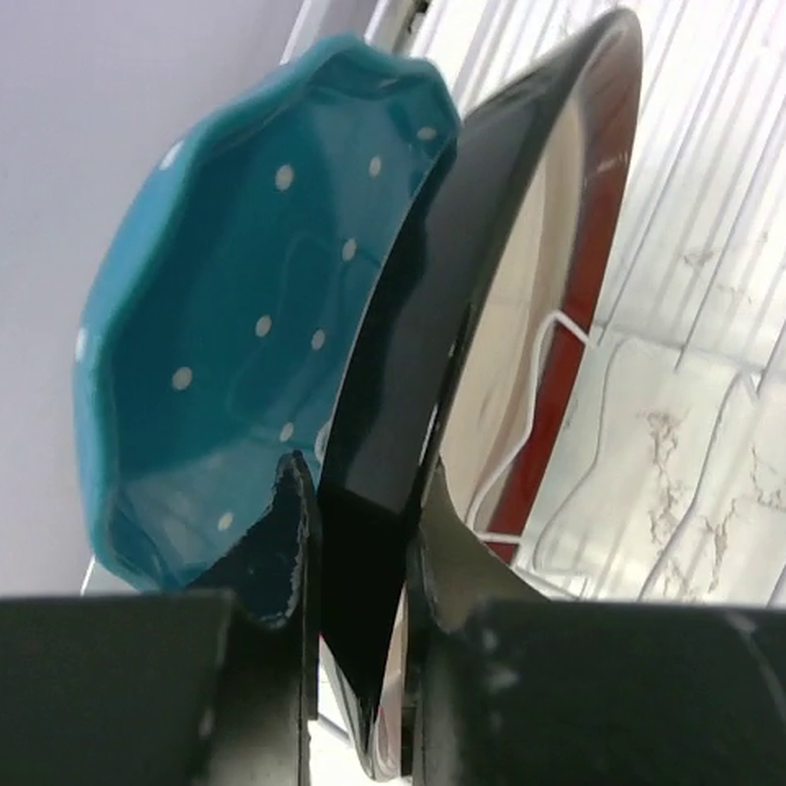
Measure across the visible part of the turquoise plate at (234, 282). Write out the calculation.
True span ~ 15.3 cm
Opposite edges: (125, 578), (345, 38)
Apparent span = sqrt((345 - 125)**2 + (578 - 38)**2) = 583 px
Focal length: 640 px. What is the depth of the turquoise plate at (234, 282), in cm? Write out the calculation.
Distance = focal length * true span / apparent span = 640 * 15.3 / 583 = 16.8 cm
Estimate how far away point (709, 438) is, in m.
0.262
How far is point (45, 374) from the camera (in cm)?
30.1
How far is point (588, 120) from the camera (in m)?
0.172
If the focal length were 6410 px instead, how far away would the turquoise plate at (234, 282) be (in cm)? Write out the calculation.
Distance = focal length * true span / apparent span = 6410 * 15.3 / 583 = 168.2 cm
